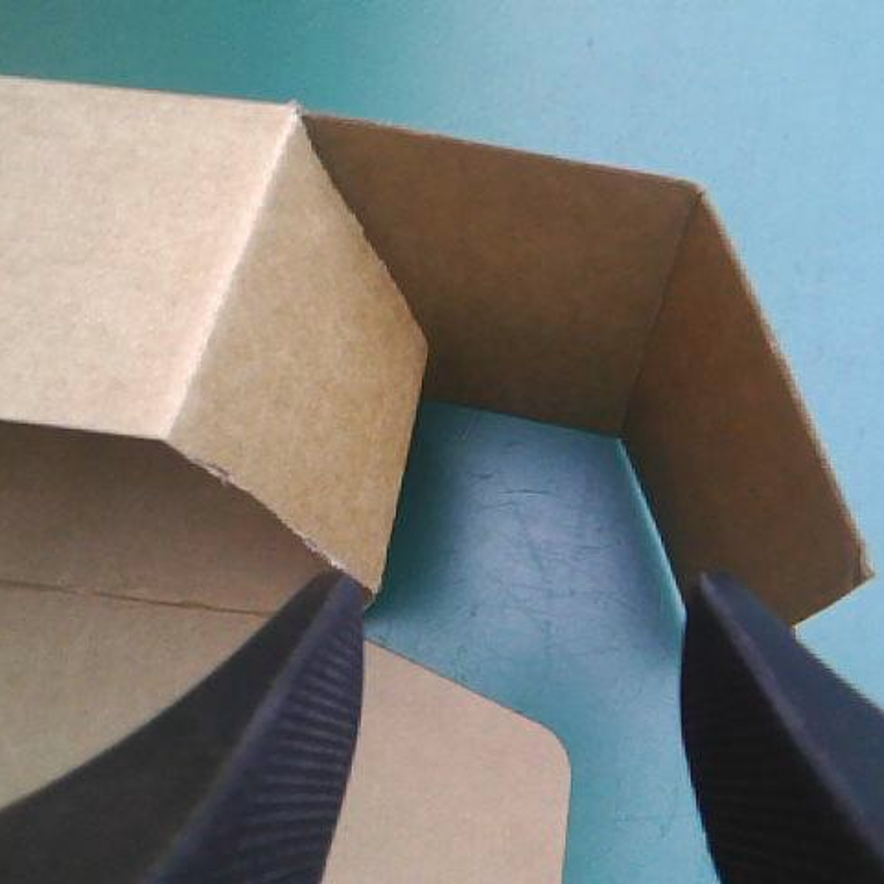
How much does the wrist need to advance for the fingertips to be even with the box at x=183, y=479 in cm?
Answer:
~24 centimetres
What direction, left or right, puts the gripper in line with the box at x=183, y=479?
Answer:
Left
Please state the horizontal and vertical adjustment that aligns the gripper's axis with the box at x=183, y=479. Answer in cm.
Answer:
Left: 14 centimetres and down: 9 centimetres
